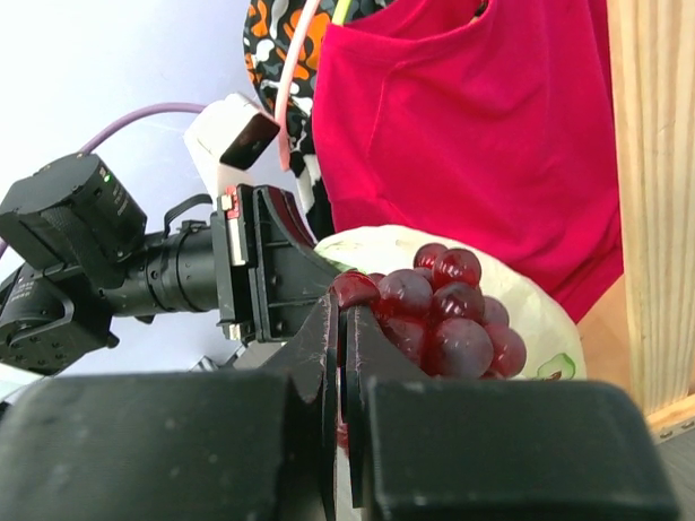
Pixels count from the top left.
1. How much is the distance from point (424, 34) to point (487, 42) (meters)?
Estimated: 0.051 meters.
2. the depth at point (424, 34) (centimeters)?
Somewhere near 35.6 centimeters.
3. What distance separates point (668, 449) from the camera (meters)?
Around 0.445 meters.
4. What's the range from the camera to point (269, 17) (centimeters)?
Somewhere near 48.1 centimeters.
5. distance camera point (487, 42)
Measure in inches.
About 13.5 inches.
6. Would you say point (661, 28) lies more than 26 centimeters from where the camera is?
No.
